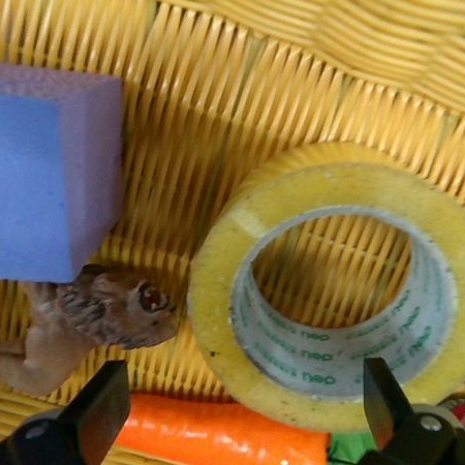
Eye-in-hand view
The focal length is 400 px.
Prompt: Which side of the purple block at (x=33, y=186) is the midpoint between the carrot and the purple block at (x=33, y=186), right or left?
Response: right

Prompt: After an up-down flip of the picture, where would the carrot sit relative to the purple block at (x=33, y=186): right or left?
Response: right

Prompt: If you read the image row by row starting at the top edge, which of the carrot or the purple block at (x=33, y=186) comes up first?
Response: the purple block

